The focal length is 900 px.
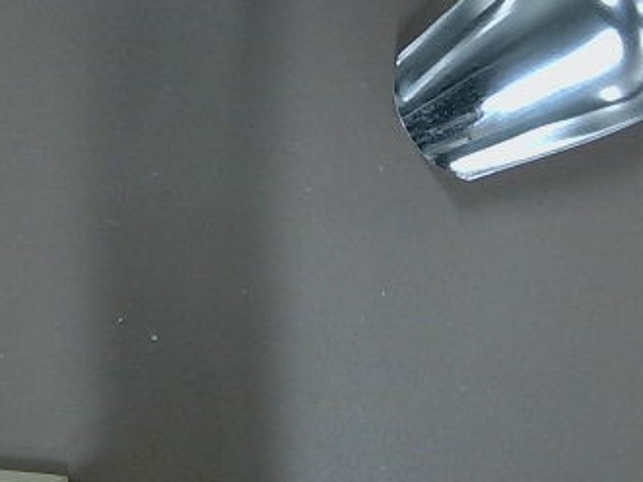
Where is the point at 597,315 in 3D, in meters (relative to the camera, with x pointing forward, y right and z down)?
(0.449, 0.137, 0.037)

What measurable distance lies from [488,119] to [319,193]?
0.303 feet

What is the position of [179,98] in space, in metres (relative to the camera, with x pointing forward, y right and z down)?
(0.453, -0.072, -0.072)

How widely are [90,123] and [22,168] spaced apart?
0.137 ft

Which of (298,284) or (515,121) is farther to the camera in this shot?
(298,284)

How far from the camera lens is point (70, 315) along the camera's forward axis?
46.6cm

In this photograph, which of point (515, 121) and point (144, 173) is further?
point (144, 173)

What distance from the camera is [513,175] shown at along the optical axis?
1.461 ft

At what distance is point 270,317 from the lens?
1.508ft

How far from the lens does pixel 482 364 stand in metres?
0.455

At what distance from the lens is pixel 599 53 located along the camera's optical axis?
1.352 ft

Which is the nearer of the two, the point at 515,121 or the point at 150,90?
the point at 515,121

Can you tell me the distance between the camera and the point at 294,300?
1.503 ft

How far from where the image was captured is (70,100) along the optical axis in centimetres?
45.7

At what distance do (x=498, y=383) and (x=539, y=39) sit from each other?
17.1 cm

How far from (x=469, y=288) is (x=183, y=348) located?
147mm

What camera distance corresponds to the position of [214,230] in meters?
0.458

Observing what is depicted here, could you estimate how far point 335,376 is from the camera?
46.0cm

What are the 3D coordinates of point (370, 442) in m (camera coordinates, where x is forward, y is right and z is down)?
(0.462, 0.025, 0.100)

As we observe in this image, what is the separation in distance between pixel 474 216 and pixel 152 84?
0.578 feet

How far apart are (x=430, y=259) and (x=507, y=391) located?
0.250ft
